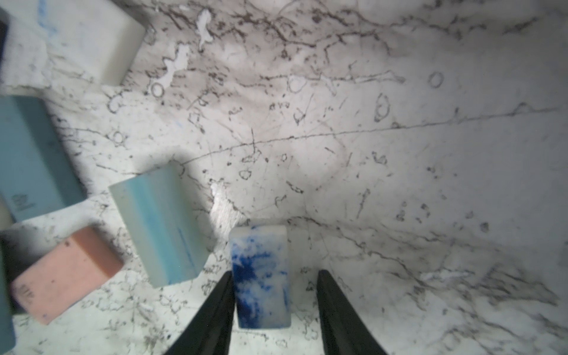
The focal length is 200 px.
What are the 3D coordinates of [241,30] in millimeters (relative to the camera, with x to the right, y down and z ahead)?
(-14, -51, 77)

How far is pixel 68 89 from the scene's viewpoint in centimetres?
8.4

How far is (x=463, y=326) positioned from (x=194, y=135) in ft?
0.512

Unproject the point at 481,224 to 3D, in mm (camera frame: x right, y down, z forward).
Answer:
(92, 22, 89)

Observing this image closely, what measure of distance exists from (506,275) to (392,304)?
53 mm

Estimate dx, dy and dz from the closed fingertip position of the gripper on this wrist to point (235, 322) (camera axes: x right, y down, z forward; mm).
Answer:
(-22, 22, 8)

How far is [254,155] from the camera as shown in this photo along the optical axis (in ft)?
0.283

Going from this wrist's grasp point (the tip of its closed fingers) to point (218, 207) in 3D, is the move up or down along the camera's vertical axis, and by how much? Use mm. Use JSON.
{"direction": "up", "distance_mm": 35}

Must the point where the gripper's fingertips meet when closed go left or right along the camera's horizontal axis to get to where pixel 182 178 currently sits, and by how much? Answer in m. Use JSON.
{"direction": "left", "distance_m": 0.043}

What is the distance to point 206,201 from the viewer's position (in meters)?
0.091

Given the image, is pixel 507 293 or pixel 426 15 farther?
pixel 507 293

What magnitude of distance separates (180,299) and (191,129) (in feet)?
0.266

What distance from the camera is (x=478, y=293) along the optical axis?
96 mm

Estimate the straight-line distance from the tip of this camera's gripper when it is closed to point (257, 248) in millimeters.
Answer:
27

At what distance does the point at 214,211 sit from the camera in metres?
0.092

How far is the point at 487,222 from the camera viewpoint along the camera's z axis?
8.9cm

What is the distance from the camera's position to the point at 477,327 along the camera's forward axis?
10.0 centimetres

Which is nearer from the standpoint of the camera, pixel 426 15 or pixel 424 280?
pixel 426 15

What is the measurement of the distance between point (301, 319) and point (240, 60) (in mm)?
117

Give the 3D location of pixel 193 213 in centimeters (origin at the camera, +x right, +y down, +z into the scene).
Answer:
(-3.8, 1.8, 9.2)

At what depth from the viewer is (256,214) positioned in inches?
3.61

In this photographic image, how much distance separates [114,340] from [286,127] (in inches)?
5.51

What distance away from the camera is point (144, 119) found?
0.085m

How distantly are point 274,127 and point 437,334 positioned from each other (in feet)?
0.415
